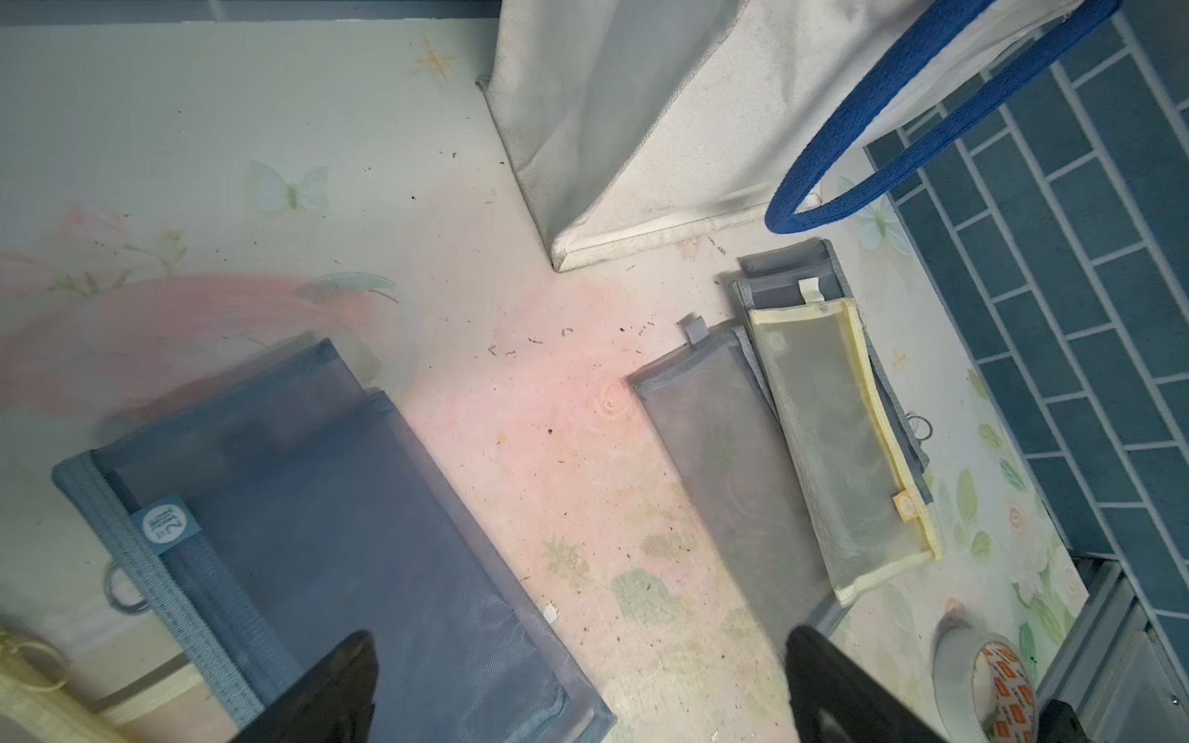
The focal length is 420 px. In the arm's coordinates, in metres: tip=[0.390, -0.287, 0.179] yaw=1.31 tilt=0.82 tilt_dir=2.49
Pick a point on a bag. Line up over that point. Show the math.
Bag: at (611, 116)
Where the gripper would land: (480, 569)
Error right in the picture ~ 0.048 m
Error up in the picture ~ 0.233 m
Picture right, in the arm's axes = (cos(yaw), sin(yaw)) = (cos(1.31), sin(1.31)) = (0.258, 0.966)
Picture up, in the arm's axes = (-sin(yaw), cos(yaw)) = (-0.966, 0.258)
Move = error right * picture right + error up * picture up = 0.048 * (0.258, 0.966) + 0.233 * (-0.966, 0.258) = (-0.213, 0.106) m
Target = tip + move = (0.390, -0.287) + (-0.213, 0.106) = (0.177, -0.181) m
Length of the move = sqrt((-0.213)**2 + 0.106**2) = 0.238 m
Already lined up (within 0.02 m)? 0.238 >= 0.02, so no
